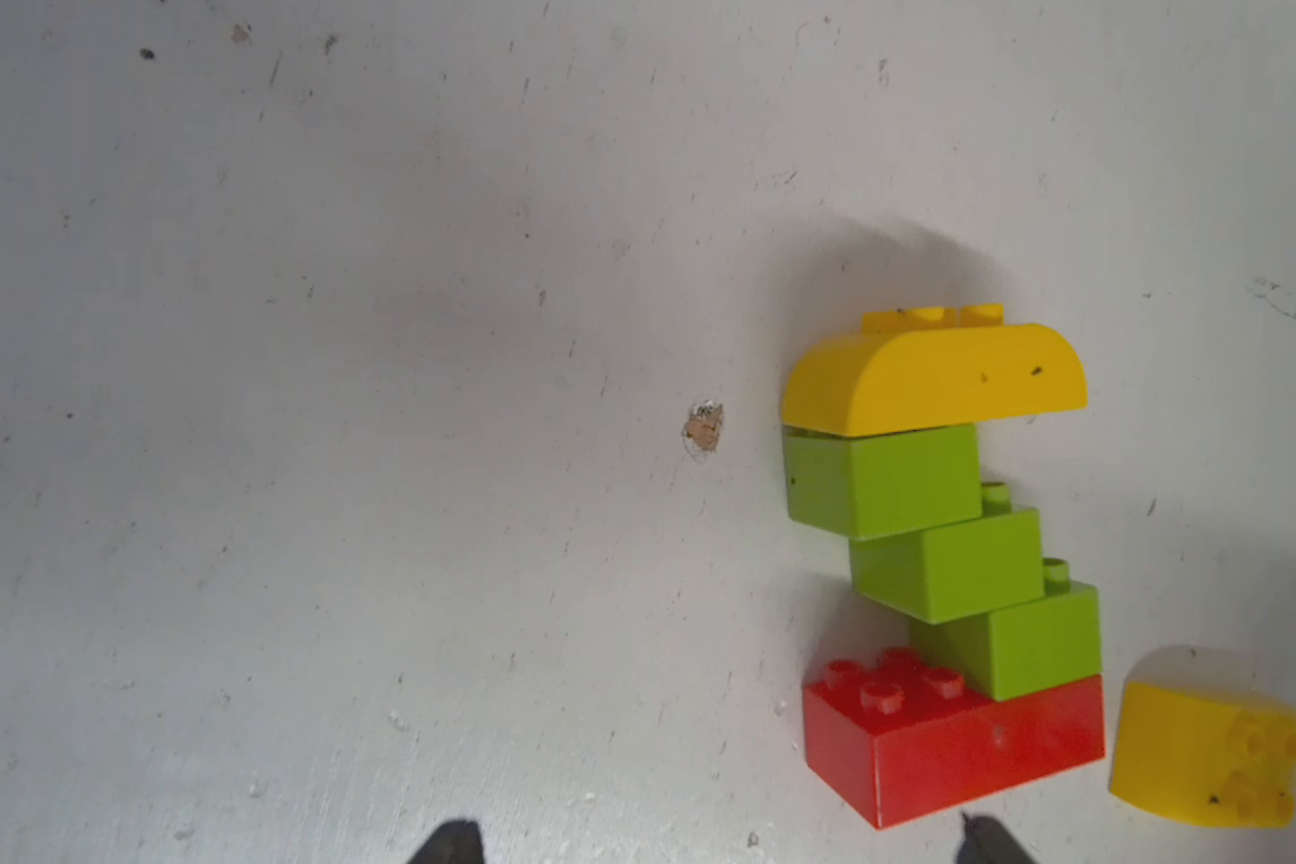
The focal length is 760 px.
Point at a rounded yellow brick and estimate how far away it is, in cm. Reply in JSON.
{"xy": [934, 379], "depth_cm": 16.4}
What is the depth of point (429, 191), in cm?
15.9
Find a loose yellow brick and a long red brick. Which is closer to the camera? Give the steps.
Loose yellow brick: pixel (1206, 756), depth ≈ 21.4 cm
Long red brick: pixel (952, 749), depth ≈ 16.7 cm
Compare the depths: 16.7 < 21.4
Answer: long red brick
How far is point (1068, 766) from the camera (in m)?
0.178
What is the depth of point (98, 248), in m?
0.139
